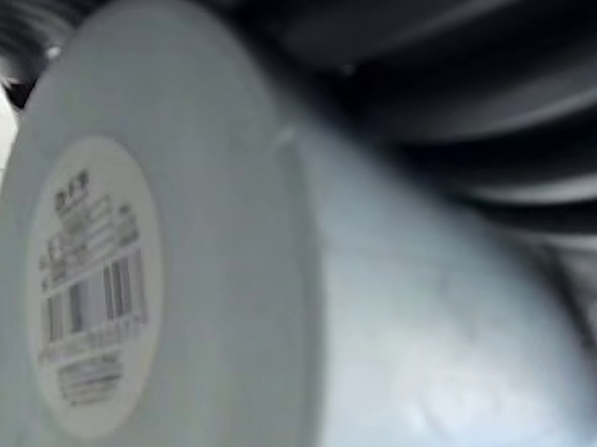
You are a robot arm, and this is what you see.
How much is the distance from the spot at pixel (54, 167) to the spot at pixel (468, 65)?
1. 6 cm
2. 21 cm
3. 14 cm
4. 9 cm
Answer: 1
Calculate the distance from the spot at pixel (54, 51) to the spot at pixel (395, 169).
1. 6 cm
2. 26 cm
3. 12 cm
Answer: 1
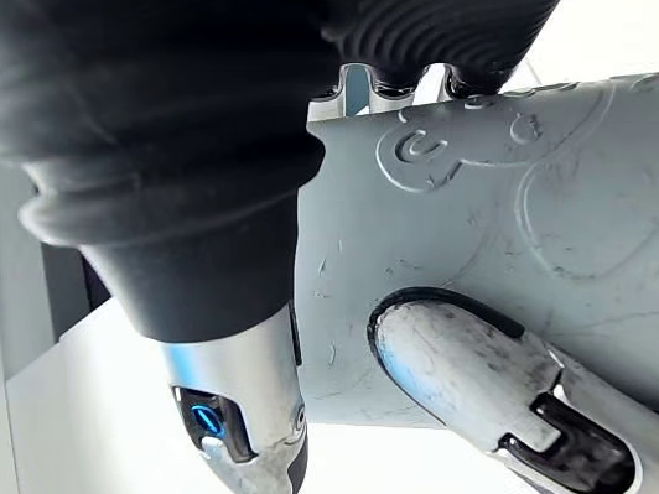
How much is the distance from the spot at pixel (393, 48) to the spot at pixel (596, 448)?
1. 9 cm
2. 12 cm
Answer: 1
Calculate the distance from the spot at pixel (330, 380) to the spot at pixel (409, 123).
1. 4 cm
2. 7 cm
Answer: 2
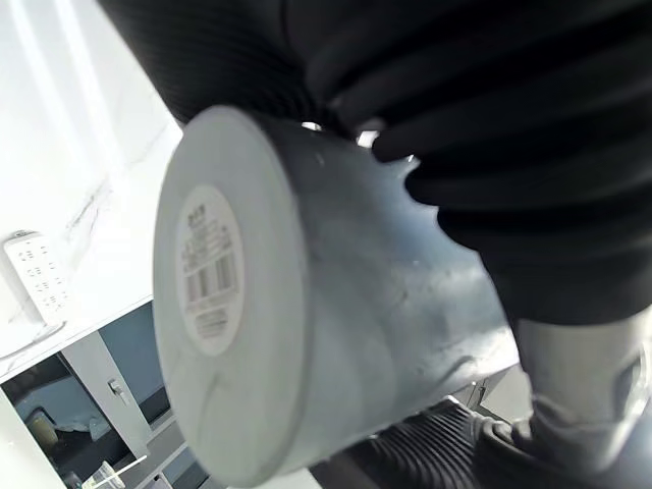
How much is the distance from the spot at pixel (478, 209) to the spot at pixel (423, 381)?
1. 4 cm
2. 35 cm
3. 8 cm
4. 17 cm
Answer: 1
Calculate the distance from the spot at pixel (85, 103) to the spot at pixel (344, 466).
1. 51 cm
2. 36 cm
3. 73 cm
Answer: 3
